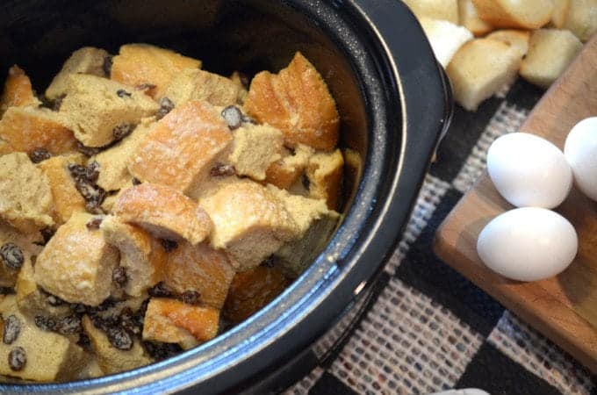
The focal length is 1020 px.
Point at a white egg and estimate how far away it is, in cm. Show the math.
Pixel: (528, 244)
Edge pixels: (477, 246), (578, 241)
Size in the image = sqrt((578 - 477)**2 + (246 - 241)**2) = 101 px
Physical size ~ 5.2 cm
Distance from the camera = focal length * physical size / size in the image = 1020 * 5.2 / 101 = 52.5 cm
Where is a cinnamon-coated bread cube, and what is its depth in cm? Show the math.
Pixel: (296, 104)
Edge pixels: (257, 74), (337, 139)
Size in the image = sqrt((337 - 257)**2 + (139 - 74)**2) = 103 px
Physical size ~ 5.4 cm
Distance from the camera = focal length * physical size / size in the image = 1020 * 5.4 / 103 = 53.5 cm
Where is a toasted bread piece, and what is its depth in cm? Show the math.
Pixel: (182, 147)
Edge pixels: (140, 179), (221, 118)
Size in the image = sqrt((221 - 140)**2 + (179 - 118)**2) = 101 px
Physical size ~ 5.0 cm
Distance from the camera = focal length * physical size / size in the image = 1020 * 5.0 / 101 = 50.5 cm
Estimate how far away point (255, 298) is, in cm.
51.9
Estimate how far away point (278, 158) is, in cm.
52.2
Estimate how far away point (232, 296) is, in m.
0.516
